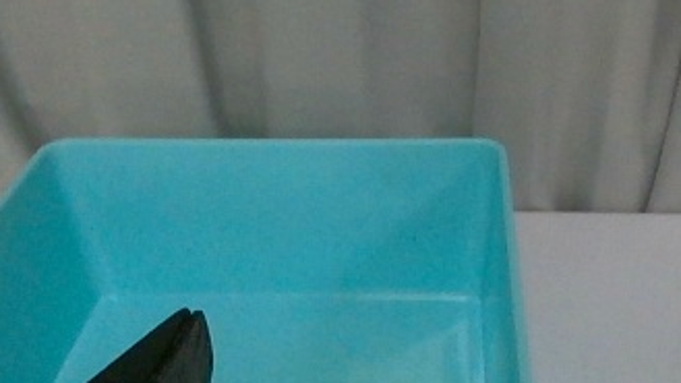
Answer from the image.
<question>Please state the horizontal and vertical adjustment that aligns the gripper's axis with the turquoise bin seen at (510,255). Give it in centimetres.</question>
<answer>right by 1.5 centimetres, down by 14.6 centimetres</answer>
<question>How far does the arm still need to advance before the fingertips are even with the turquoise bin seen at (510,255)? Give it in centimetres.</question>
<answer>20.0 centimetres</answer>
